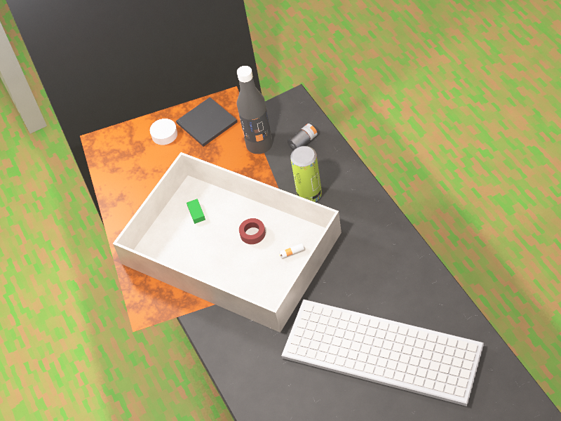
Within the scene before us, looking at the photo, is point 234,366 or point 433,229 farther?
point 433,229

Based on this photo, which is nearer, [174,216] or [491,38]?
[174,216]

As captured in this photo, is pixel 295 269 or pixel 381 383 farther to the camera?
pixel 295 269

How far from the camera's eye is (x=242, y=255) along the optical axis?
216.7 cm

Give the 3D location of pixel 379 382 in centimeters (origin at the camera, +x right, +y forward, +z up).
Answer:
(18.4, 195.6, -31.8)

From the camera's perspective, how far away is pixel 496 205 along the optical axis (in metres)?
2.984

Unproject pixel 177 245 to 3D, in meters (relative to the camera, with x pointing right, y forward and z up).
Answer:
(-0.216, 2.201, -0.074)

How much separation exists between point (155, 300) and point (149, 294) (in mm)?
21

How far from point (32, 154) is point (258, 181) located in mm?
1342

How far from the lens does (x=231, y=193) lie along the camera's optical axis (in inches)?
89.24

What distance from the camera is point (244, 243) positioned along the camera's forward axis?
7.166 feet

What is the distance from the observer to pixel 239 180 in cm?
221.4

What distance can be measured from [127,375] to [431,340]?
108.3 centimetres

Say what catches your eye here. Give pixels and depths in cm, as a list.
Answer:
- block [195, 211]: 222.9 cm

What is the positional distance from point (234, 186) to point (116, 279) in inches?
34.08

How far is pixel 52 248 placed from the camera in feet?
10.099

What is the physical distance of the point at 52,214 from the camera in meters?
3.154

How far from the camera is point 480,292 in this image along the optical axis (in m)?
2.822
